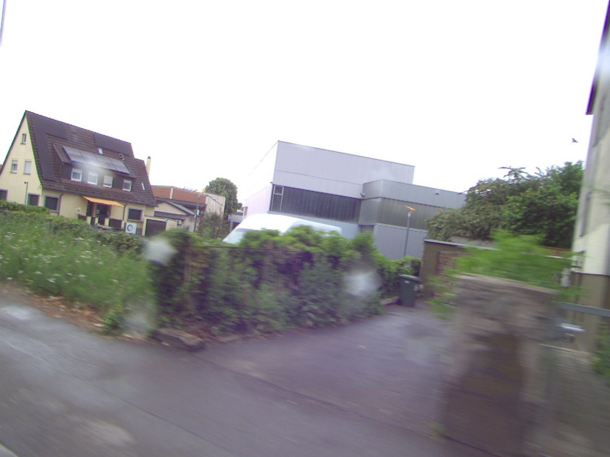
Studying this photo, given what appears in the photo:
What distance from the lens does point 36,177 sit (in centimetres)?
3797

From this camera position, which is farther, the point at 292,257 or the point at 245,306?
the point at 292,257

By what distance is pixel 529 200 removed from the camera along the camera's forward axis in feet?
69.1

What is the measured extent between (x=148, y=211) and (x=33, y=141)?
14834 mm

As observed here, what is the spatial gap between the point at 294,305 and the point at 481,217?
71.8 feet

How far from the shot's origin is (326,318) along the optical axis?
329 inches

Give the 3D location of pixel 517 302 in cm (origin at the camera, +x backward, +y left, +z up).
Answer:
(-328, -166, -56)

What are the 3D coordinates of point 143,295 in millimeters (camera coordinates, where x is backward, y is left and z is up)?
(-6497, 2629, -1042)

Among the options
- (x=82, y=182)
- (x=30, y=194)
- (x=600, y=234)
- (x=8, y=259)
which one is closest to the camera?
(x=8, y=259)

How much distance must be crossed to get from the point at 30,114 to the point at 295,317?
43789 mm

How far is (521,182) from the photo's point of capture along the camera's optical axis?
1058 inches

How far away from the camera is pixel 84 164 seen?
41562 mm

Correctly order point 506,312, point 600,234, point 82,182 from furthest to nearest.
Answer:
point 82,182 > point 600,234 > point 506,312

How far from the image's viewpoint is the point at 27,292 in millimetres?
6438

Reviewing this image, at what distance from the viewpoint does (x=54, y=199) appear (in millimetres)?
38562

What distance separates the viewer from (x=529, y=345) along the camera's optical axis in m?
3.18

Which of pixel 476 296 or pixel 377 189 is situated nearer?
pixel 476 296

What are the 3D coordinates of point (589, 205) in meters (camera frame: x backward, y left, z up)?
(-13.95, -9.30, 0.70)

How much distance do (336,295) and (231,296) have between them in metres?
3.23

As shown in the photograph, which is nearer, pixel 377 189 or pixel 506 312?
pixel 506 312

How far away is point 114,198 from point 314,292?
41300mm

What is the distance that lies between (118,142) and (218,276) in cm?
4832

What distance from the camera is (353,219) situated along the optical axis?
49021mm
